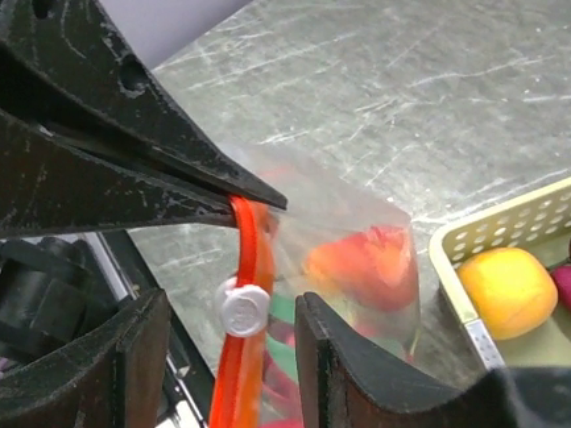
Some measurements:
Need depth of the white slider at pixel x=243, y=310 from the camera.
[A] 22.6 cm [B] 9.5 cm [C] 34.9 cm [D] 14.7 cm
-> D
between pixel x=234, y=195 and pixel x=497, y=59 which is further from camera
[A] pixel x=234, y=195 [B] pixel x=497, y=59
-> B
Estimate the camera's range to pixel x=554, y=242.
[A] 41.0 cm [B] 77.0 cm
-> A
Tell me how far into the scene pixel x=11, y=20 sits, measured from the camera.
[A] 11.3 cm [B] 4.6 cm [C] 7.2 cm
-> C
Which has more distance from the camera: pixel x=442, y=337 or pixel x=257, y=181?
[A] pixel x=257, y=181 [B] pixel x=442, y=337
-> B
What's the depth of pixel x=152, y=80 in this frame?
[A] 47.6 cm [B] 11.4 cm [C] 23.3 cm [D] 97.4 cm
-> B
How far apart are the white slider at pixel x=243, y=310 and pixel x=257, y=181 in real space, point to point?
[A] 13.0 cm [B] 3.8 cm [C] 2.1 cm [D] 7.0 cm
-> B
